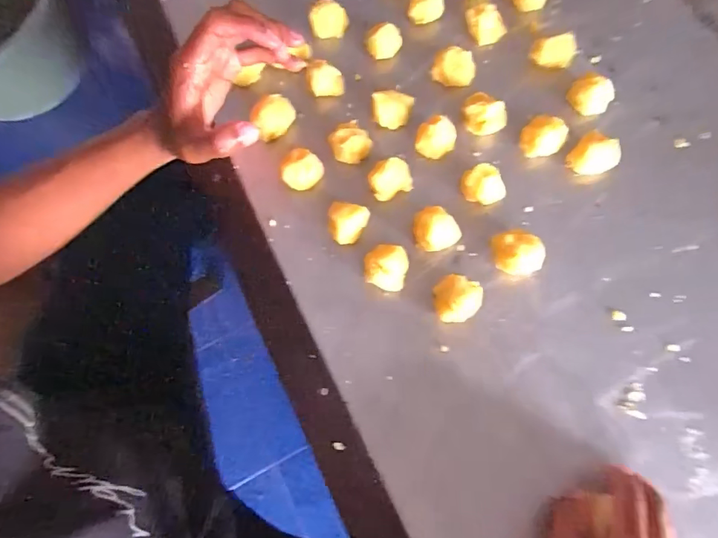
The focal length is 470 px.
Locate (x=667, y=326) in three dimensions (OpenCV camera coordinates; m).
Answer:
(0.232, 0.043, 0.352)

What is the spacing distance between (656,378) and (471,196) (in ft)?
0.63

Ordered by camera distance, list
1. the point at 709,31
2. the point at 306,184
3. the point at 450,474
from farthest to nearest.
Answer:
1. the point at 709,31
2. the point at 306,184
3. the point at 450,474

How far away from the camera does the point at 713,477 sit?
0.32m

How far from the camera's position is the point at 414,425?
0.34 m

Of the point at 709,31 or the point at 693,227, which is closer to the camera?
the point at 693,227

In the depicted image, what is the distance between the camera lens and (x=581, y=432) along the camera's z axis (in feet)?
1.10

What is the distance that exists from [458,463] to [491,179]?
0.22 meters

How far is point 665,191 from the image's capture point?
38.4cm

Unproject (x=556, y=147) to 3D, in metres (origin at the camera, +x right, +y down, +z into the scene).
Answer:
(0.166, -0.103, 0.388)

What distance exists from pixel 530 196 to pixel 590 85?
0.11m

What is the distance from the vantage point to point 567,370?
0.35 metres

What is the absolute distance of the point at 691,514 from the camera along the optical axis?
0.32 m

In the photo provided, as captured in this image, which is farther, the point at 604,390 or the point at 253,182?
the point at 253,182

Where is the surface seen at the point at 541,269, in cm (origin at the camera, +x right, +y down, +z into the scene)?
(14.4, 0.0, 36.9)

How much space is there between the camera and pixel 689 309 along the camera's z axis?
35.3cm

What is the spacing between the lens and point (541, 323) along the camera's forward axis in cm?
36.0

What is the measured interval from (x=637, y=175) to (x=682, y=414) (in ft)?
0.62

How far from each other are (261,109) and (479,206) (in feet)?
0.66

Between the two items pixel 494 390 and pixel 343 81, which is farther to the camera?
pixel 343 81

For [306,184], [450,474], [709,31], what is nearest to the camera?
[450,474]

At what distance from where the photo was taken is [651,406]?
336 millimetres

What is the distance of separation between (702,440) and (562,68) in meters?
0.32
